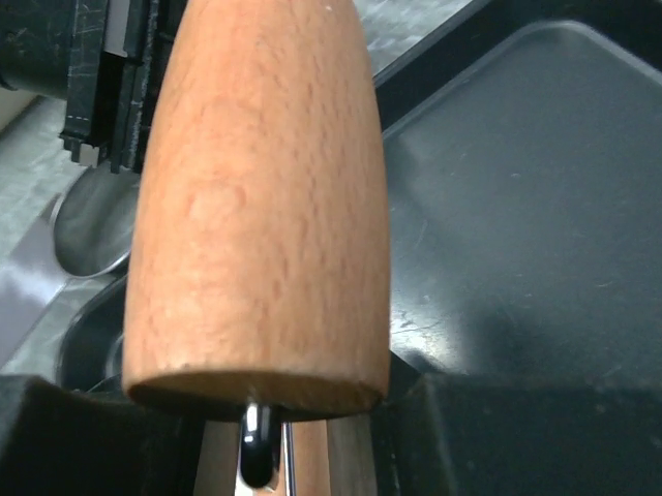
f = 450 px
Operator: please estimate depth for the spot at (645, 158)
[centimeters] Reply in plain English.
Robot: The range from the camera to the spot at (645, 158) is 19.1cm.
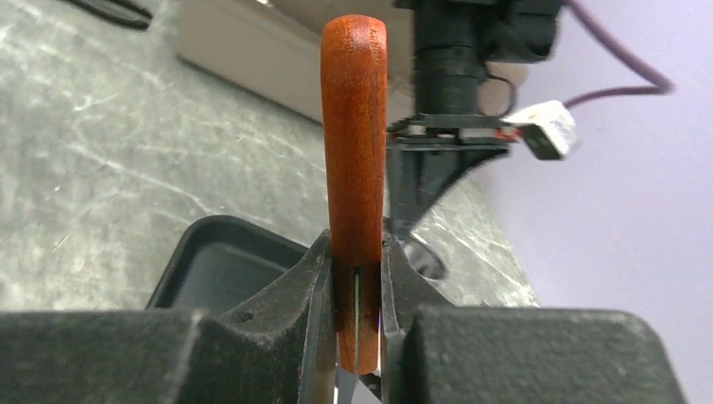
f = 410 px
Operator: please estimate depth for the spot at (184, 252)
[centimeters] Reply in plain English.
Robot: The range from the camera to the spot at (184, 252) is 33.3cm.
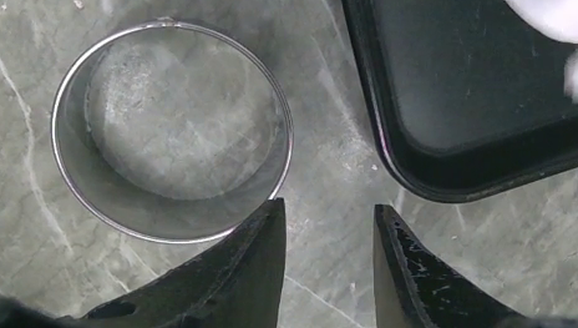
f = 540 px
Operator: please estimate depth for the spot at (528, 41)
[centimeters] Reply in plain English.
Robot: The range from the camera to the spot at (528, 41) is 22.8cm.
